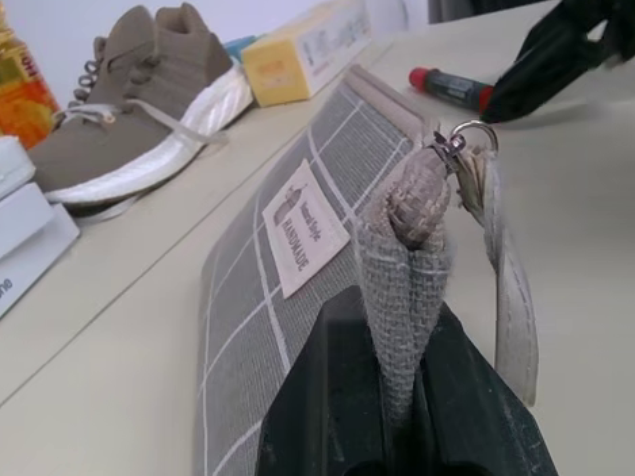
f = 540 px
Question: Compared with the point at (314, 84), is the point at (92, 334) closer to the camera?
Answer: yep

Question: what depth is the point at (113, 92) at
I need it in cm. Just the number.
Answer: 43.0

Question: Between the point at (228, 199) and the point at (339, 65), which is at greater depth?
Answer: point at (339, 65)

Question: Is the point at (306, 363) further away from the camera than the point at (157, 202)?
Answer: nope

